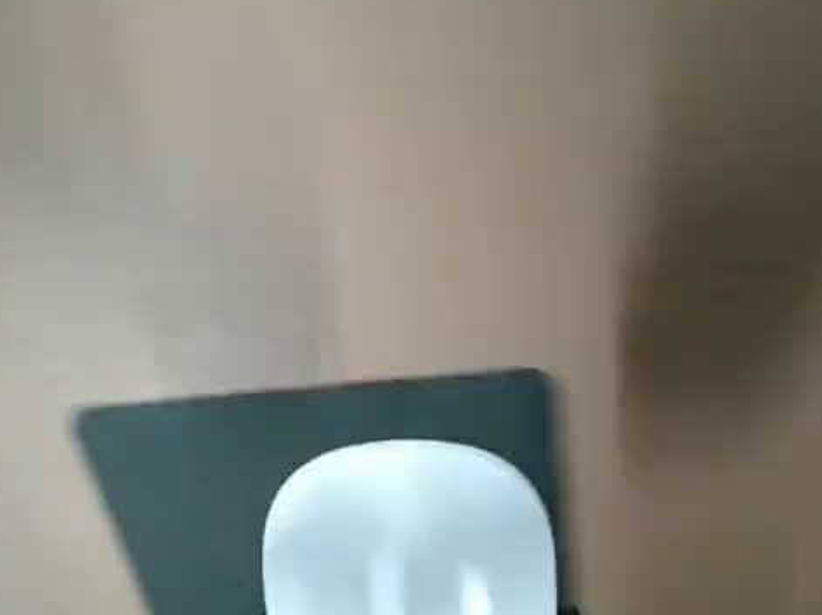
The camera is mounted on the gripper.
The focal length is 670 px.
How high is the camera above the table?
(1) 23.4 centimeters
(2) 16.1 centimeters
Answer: (1) 23.4 centimeters
